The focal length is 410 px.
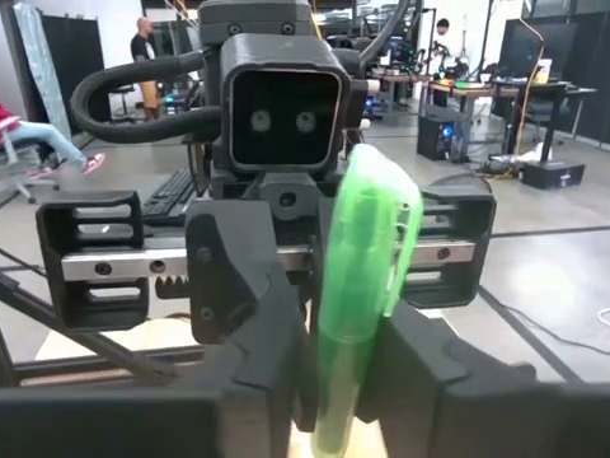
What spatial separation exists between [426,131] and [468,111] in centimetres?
53.9

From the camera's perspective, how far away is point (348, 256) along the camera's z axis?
0.248 feet

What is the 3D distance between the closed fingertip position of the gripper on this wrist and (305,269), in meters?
0.07

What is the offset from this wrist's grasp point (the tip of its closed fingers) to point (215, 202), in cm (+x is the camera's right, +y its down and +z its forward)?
(-3.9, -2.8, 3.7)

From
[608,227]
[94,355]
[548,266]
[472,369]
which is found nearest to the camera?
[472,369]

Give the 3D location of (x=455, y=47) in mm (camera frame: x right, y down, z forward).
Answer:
(1927, -2322, 5314)

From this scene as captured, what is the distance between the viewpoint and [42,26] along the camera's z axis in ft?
15.32

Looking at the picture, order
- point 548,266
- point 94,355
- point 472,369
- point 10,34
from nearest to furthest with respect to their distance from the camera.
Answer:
1. point 472,369
2. point 94,355
3. point 548,266
4. point 10,34

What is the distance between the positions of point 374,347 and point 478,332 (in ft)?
7.52

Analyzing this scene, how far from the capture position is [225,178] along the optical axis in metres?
0.18

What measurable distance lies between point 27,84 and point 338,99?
6.03 meters

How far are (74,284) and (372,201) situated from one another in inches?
5.63

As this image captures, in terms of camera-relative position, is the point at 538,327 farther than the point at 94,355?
Yes

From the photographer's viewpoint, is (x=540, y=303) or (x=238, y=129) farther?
(x=540, y=303)

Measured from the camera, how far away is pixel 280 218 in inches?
6.85

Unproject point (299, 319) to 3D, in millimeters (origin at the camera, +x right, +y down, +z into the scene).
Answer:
(-1, 19, 85)

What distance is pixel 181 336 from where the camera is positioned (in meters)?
0.75

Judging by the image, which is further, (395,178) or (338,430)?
(338,430)

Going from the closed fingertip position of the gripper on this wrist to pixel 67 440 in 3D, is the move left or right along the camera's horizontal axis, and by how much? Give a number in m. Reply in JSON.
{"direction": "left", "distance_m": 0.028}

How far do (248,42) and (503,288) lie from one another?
2.71 meters

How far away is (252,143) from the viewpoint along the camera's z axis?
17.4 centimetres

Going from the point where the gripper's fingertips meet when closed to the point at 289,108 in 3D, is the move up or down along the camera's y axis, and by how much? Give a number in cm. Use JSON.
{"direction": "up", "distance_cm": 6.8}

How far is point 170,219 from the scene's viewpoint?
1.03 meters

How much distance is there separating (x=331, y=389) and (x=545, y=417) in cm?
5.9

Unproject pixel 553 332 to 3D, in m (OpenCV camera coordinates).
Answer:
(1.287, 0.537, 2.152)

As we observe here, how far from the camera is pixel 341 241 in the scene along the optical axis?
0.08 metres

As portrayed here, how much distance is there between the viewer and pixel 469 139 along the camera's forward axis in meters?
5.08
